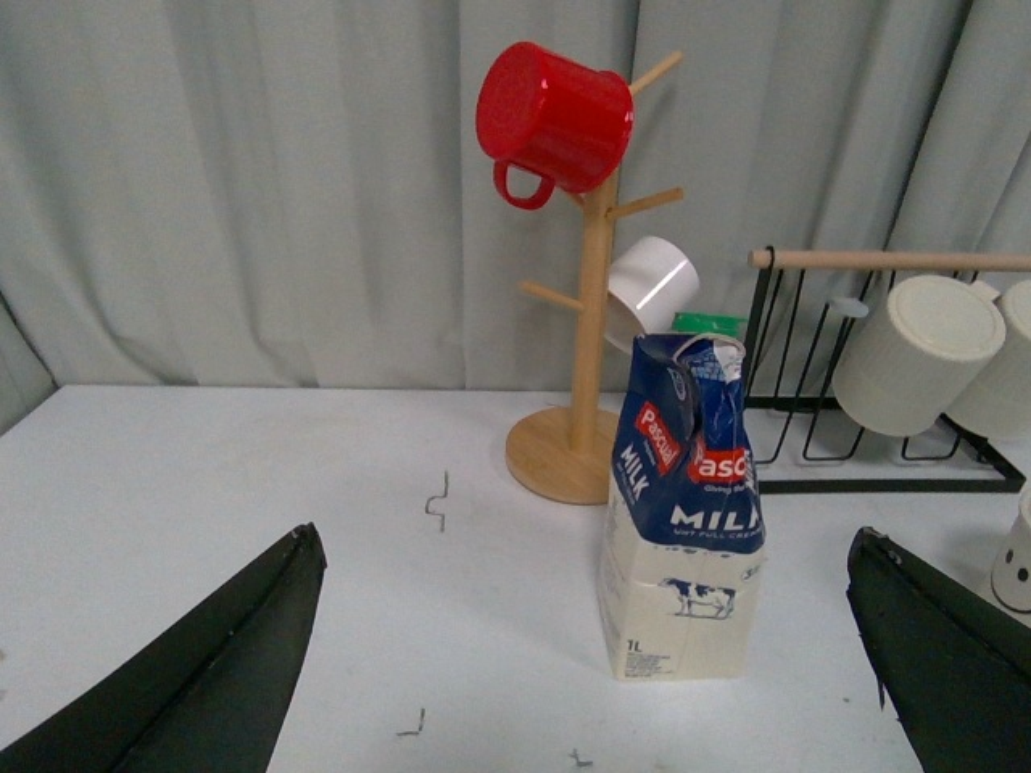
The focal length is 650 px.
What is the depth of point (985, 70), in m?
0.46
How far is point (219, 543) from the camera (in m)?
0.45
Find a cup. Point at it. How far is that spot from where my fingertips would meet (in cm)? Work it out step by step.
Where the fingertips would meet: pixel (571, 531), depth ≈ 10.2 cm
Cup: pixel (553, 116), depth ≈ 34.7 cm
Forward = object depth − fingertip depth = 34.7 − 10.2 = 24.5 cm
Right of the fingertips ≈ 1.2 cm
Down from the fingertips ≈ -17.3 cm
Distance = √(forward² + right² + down²) = √(24.5² + 1.2² + (-17.3)²) = 30.0 cm
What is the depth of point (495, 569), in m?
0.44
